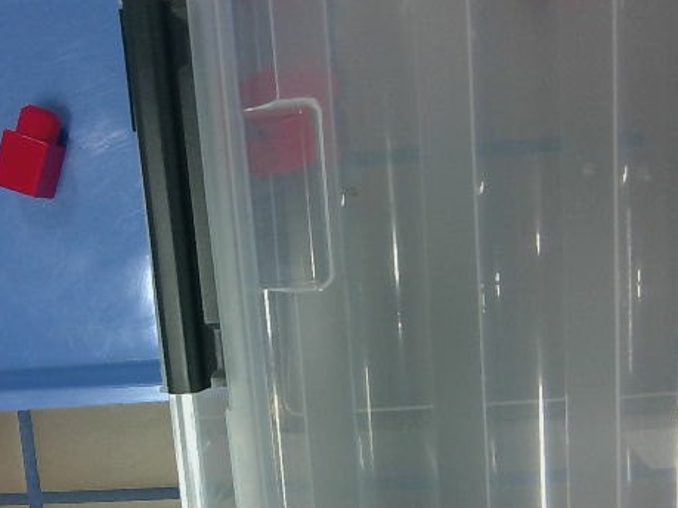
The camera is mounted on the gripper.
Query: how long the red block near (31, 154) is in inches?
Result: ~2.3 inches
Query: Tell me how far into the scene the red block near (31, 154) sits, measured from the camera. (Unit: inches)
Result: ~17.7 inches
